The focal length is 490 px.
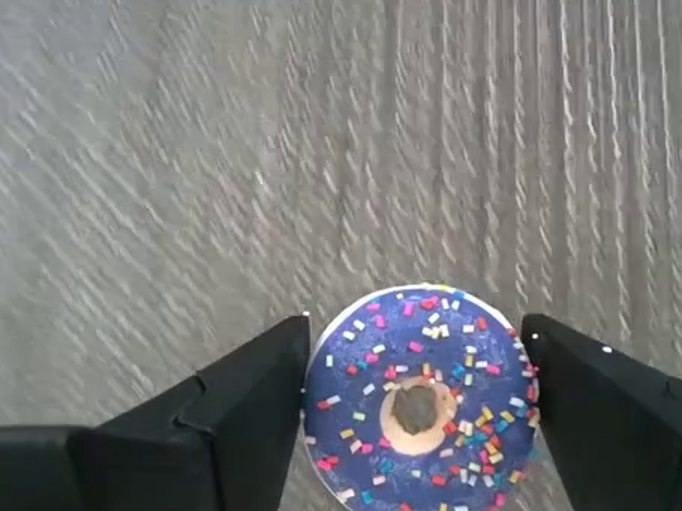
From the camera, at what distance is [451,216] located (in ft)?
0.456

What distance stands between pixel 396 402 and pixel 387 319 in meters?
0.017

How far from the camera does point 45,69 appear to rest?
0.173 meters

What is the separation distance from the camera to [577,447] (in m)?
0.080

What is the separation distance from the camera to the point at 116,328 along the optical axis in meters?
0.155

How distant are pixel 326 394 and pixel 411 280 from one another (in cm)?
5.5

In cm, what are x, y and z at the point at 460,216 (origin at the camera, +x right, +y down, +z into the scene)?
(3.5, -1.1, 13.9)

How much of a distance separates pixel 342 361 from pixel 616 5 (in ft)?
0.435

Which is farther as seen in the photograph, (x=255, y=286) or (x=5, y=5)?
(x=5, y=5)

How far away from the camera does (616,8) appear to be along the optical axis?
0.137 meters

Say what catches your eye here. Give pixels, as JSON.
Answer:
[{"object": "purple-iced donut", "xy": [420, 400]}]

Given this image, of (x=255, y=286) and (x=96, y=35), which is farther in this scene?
(x=96, y=35)

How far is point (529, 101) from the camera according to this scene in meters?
0.139

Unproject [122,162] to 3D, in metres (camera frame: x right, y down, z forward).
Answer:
(-0.071, -0.030, 0.162)

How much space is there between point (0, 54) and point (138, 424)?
0.175 metres

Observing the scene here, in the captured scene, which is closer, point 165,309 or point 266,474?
point 266,474

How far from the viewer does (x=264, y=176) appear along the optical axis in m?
0.152

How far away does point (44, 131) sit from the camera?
170 millimetres
